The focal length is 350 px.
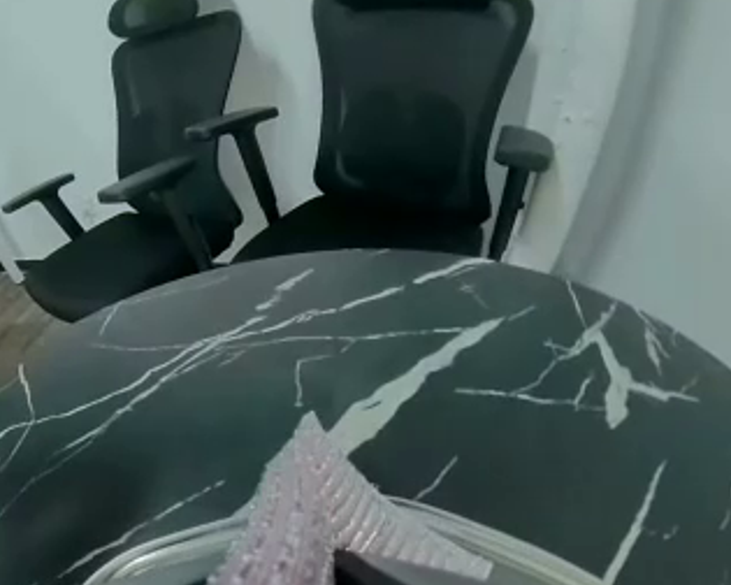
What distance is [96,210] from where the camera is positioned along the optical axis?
4.348ft

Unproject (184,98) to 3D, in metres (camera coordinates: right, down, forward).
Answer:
(-0.479, -0.569, 0.879)

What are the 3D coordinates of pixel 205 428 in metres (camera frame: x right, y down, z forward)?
(-0.087, 0.072, 0.167)

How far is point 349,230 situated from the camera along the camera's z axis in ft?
2.893

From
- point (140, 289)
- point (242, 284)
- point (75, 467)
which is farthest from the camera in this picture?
point (140, 289)

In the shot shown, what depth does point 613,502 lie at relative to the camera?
144mm

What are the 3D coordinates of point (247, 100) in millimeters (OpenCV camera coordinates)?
(-341, -606, 1018)

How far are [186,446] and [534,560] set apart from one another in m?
0.182

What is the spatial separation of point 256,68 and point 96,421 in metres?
1.112

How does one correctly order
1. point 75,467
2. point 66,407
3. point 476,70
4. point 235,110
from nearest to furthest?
point 75,467, point 66,407, point 476,70, point 235,110

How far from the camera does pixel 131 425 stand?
16.3 centimetres

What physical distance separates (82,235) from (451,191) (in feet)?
3.664

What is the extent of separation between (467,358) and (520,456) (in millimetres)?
70

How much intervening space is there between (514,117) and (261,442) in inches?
36.36

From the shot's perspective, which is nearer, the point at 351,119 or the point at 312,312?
the point at 312,312

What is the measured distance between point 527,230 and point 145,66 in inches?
43.67

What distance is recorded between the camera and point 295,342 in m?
0.224

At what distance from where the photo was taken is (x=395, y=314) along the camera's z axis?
24.9 centimetres

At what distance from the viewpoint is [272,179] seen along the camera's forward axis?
1.123 m

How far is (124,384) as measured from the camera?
0.187m

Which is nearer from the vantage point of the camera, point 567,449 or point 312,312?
point 567,449

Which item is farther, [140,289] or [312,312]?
[140,289]

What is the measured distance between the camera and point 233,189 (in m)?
1.026
